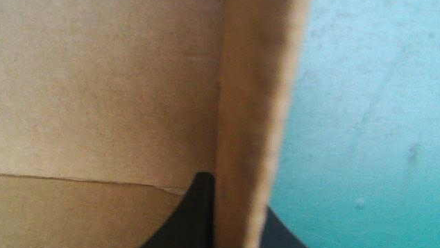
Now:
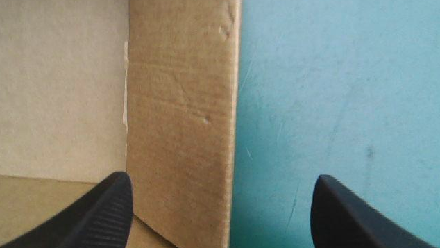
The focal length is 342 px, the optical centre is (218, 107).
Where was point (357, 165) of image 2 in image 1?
[391, 172]
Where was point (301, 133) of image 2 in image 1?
[311, 123]
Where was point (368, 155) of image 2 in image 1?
[409, 158]
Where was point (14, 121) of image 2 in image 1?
out of view
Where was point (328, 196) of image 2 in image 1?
on the gripper
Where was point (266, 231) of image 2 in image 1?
out of view
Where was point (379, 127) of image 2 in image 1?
[434, 116]
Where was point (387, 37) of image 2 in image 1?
out of view
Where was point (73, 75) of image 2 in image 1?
out of view
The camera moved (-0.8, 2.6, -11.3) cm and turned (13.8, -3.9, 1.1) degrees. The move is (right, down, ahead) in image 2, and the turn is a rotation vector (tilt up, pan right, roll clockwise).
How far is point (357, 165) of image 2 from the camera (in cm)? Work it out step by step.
Match in image 1: (391, 172)
Lens distortion: small
Without the rotation = (391, 172) rotated by (-13.8, 3.9, -1.1) degrees = (439, 264)
Parallax in y = 264 - 165 = 99 px
Pixels from centre = 264 - 107 = 157 px
Depth = (focal length × move down - pixels from centre × move ahead) / parallax = (342 × 2.6 - 157 × (-11.3)) / 99 = (889.2 - (-1774.1)) / 99 = 2663.3 / 99 = 26.9 cm
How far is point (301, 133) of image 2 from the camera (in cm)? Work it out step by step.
Match in image 1: (311, 123)
Lens distortion: small
Without the rotation = (311, 123) rotated by (-13.8, 3.9, -1.1) degrees = (342, 207)
Parallax in y = 207 - 133 = 74 px
Pixels from centre = 207 - 107 = 100 px
Depth = (focal length × move down - pixels from centre × move ahead) / parallax = (342 × 2.6 - 100 × (-11.3)) / 74 = (889.2 - (-1130)) / 74 = 2019.2 / 74 = 27.3 cm
